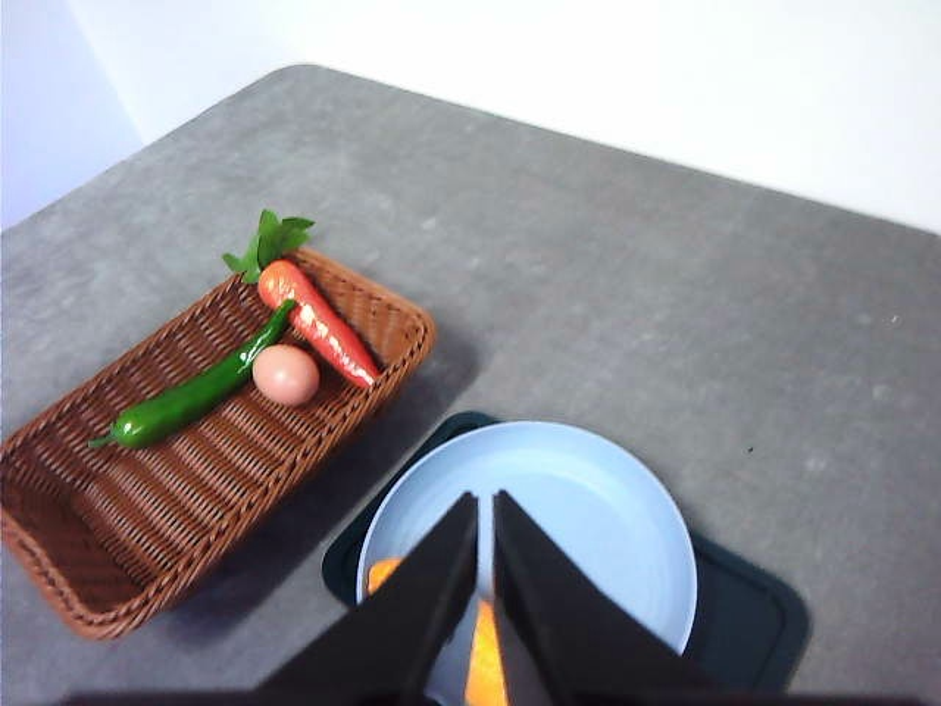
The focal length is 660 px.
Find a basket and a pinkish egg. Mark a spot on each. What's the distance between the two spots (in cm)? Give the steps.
Basket: pixel (112, 528), depth ≈ 46.5 cm
Pinkish egg: pixel (285, 374), depth ≈ 49.5 cm
Offset across the image ≈ 15.5 cm
Depth offset = 49.5 - 46.5 = 3.0 cm
Distance = sqrt(offset across the image^2 + depth offset^2) = sqrt(15.5^2 + 3.0^2) = 15.8 cm
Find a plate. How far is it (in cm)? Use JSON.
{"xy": [590, 493], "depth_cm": 44.1}
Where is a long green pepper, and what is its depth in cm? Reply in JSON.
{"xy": [152, 419], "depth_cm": 48.9}
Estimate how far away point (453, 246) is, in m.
0.650
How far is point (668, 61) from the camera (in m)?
0.636
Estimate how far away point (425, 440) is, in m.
0.497
